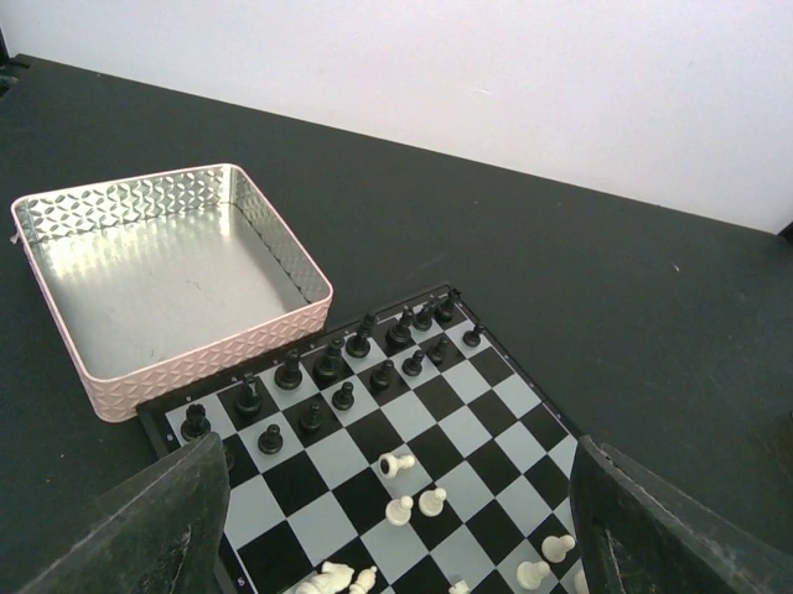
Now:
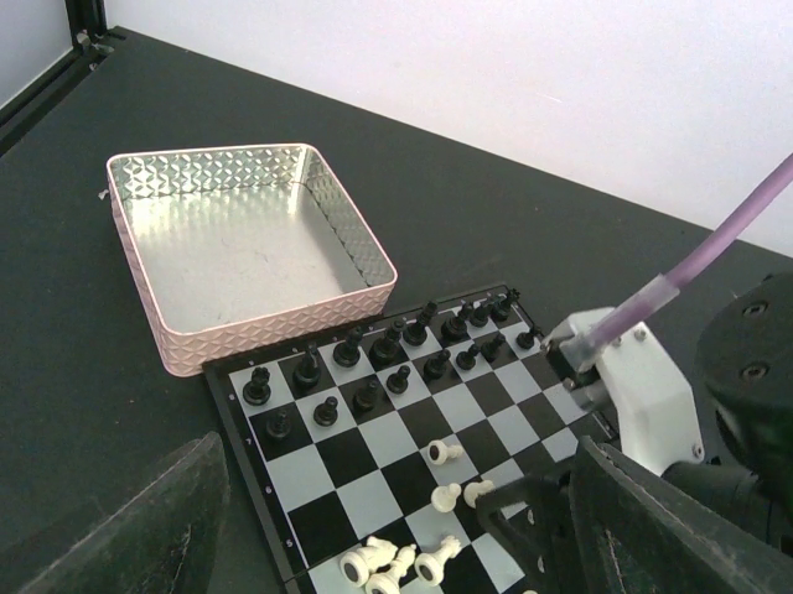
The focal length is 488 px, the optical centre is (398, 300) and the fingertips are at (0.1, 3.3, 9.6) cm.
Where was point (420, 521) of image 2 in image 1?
[376, 538]
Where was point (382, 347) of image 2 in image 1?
[323, 365]
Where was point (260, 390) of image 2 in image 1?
[198, 427]
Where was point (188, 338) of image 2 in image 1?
[115, 384]
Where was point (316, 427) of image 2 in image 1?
[262, 456]
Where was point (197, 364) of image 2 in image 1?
[130, 407]
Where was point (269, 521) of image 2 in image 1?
[218, 562]
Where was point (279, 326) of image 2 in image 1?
[213, 357]
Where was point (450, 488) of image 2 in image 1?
[402, 500]
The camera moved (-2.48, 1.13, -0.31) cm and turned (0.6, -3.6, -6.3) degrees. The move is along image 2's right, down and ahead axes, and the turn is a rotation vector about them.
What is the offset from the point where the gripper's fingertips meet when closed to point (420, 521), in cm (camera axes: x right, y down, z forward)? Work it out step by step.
Same point in image 1: (376, 538)
Lens distortion: small
Corrected for the turn = (376, 538) rotated by (-0.6, 3.6, 6.3) degrees = (380, 542)
Parallax in x = 380 − 420 = -40 px
Pixels from centre = 380 − 398 = -18 px
Depth = (focal length × move right − pixels from centre × move ahead) ÷ parallax = (488 × (-2.48) − (-18) × (-0.31)) ÷ (-40) = (-1210.24 − 5.58) ÷ (-40) = -1215.82 ÷ (-40) = 30.4 cm
Right of the camera ≈ 1.4 cm
Down from the camera ≈ 14.0 cm
From the fingertips = (right, down, depth) − fingertips = (1.4, 14.0, 30.4) − (0.1, 3.3, 9.6) = (1.3, 10.7, 20.8) cm
Would closing now pinch that exact spot? no
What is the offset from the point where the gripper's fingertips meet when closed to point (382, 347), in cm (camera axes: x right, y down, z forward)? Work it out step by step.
Same point in image 1: (323, 365)
Lens distortion: small
Corrected for the turn = (323, 365) rotated by (-0.6, 3.6, 6.3) degrees = (347, 363)
Parallax in x = 347 − 382 = -35 px
Pixels from centre = 347 − 398 = -51 px
Depth = (focal length × move right − pixels from centre × move ahead) ÷ parallax = (488 × (-2.48) − (-51) × (-0.31)) ÷ (-35) = (-1210.24 − 15.81) ÷ (-35) = -1226.05 ÷ (-35) = 35.0 cm
Right of the camera = (x − centre x) × depth ÷ focal length = (382 − 398) × 35.0 ÷ 488 = -1.1 cm
Down from the camera = (y − centre y) × depth ÷ focal length = (347 − 300) × 35.0 ÷ 488 = 3.4 cm
From the fingertips = (right, down, depth) − fingertips = (-1.1, 3.4, 35.0) − (0.1, 3.3, 9.6) = (-1.2, 0.1, 25.4) cm
Would closing now pinch that exact spot? no
